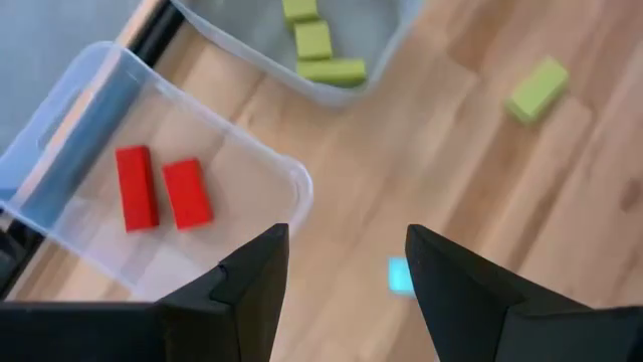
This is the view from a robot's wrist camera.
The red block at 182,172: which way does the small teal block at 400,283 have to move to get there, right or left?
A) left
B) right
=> A
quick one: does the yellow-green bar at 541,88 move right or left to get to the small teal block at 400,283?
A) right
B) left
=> B
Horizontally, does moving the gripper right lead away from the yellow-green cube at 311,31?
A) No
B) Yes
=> B
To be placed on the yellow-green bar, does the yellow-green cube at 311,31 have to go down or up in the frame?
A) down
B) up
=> A
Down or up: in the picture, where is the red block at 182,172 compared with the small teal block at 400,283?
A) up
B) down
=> A
